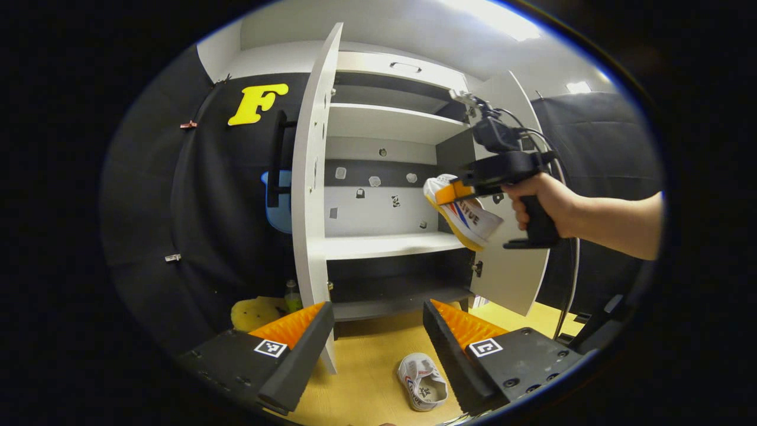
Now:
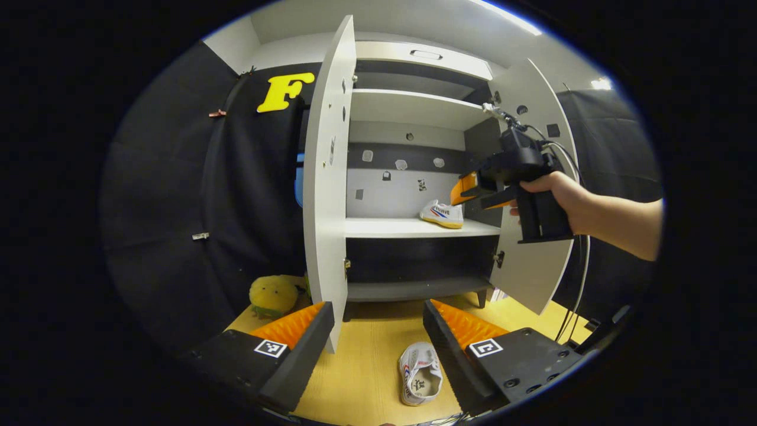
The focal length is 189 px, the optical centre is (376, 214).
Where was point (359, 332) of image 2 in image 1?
[349, 349]
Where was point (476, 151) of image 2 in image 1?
[447, 165]
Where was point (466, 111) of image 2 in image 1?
[439, 125]
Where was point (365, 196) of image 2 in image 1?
[339, 215]
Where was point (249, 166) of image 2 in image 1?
[220, 183]
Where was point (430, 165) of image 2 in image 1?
[403, 181]
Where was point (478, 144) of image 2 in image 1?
[450, 158]
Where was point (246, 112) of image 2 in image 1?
[217, 124]
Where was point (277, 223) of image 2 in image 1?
[250, 243]
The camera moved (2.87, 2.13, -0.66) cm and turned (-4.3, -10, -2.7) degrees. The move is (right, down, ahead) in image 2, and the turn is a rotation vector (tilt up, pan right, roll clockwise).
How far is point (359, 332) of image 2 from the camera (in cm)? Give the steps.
Same point in image 1: (349, 349)
Lens distortion: too large to triangulate
Estimated depth: about 43.3 cm
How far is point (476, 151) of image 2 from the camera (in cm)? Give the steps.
Same point in image 1: (447, 165)
Lens distortion: too large to triangulate
Estimated depth: about 63.1 cm
